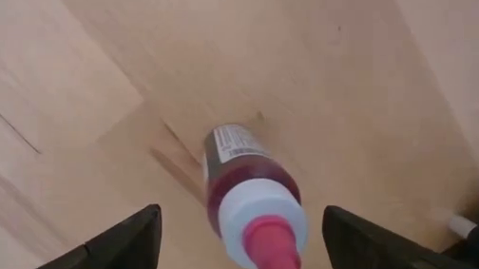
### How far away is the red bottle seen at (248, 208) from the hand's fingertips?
2.7 centimetres

